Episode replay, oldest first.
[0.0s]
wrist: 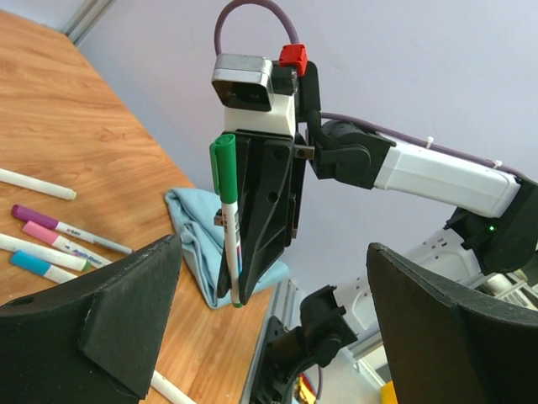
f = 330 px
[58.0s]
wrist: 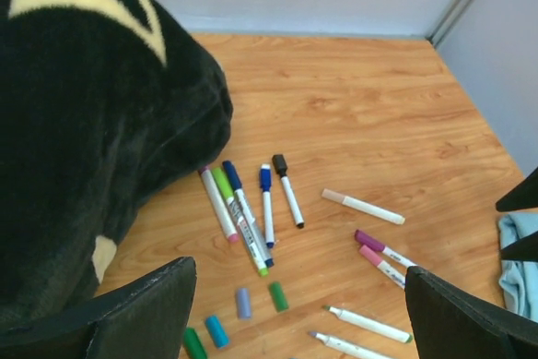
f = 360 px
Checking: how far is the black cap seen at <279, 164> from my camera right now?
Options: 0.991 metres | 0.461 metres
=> 0.461 metres
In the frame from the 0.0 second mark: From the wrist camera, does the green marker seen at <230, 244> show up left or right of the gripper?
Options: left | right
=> left
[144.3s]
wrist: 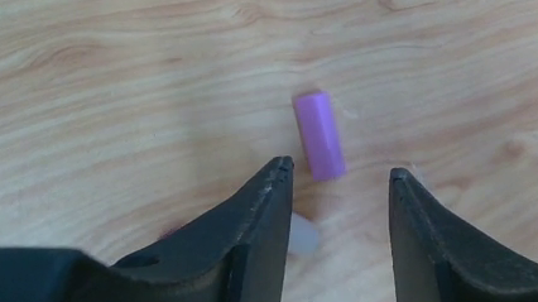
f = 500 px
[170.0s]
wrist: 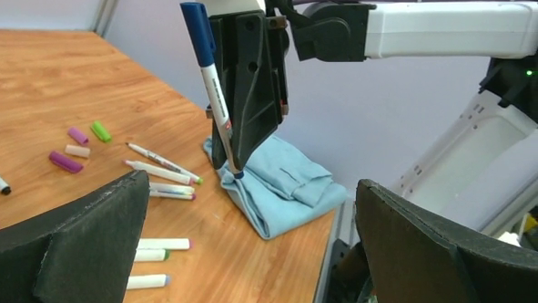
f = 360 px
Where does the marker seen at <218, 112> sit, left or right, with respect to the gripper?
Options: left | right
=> left
